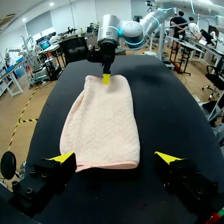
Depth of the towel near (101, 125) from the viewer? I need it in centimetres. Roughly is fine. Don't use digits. thirty centimetres
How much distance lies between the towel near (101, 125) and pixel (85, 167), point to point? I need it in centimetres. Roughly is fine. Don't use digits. thirteen centimetres
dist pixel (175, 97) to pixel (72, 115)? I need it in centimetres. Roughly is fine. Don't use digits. forty-one centimetres
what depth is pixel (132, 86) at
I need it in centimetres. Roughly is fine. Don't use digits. forty-four centimetres
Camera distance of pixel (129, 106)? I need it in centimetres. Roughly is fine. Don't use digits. thirty-three centimetres
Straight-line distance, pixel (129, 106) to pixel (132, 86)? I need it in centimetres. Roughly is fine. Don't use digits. fifteen centimetres
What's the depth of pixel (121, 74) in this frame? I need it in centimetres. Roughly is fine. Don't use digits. fifty-two centimetres
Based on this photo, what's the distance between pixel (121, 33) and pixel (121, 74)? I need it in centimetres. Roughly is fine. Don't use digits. twenty-one centimetres
